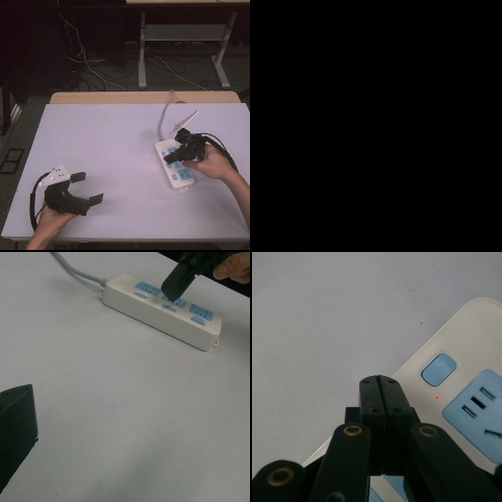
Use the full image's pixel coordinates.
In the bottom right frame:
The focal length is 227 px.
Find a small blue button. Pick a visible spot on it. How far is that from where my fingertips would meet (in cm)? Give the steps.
Where the fingertips would meet: at (371, 390), depth ≈ 11.2 cm
Small blue button: at (439, 370), depth ≈ 12.0 cm
Ahead = object depth - fingertip depth = 12.0 - 11.2 = 0.8 cm
Right of the fingertips ≈ 3.6 cm
Down from the fingertips ≈ -1.0 cm
Straight-line distance = √(ahead² + right² + down²) = √(0.8² + 3.6² + (-1.0)²) = 3.8 cm
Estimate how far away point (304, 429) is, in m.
0.16
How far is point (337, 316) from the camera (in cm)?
17.6
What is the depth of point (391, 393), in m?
0.09
